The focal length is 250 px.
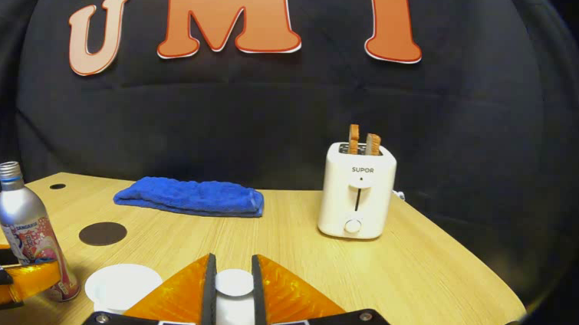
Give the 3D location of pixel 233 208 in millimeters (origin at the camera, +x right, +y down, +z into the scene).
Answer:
(-117, 115, 511)

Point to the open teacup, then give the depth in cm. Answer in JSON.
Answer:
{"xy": [120, 286], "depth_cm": 18.5}

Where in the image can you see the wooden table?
[429, 282]

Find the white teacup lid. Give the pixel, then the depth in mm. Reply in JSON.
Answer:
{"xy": [235, 281], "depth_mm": 121}

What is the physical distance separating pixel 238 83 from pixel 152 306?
1.842ft

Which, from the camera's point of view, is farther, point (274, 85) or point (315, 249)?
point (274, 85)

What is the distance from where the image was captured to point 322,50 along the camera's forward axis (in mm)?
517

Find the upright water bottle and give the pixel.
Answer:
[29, 233]

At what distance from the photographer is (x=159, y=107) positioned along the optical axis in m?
0.57

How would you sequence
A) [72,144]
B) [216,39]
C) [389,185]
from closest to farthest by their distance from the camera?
[389,185]
[216,39]
[72,144]

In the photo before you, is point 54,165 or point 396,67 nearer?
point 396,67

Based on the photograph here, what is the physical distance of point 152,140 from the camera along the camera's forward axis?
60.2 cm

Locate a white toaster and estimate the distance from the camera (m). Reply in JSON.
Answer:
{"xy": [357, 191], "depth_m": 0.403}

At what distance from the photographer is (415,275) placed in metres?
0.31

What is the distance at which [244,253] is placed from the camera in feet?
1.25

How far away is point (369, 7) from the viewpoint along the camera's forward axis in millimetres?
464

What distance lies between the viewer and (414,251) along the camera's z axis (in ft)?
1.22

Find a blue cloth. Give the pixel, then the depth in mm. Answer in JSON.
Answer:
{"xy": [190, 197], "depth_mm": 525}

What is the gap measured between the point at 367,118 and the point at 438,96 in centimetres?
21.7

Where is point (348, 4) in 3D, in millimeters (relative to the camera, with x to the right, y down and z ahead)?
(171, -416, 466)

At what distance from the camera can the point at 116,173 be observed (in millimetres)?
631

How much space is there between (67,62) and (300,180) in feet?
2.93

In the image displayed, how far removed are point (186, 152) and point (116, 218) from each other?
0.916 ft
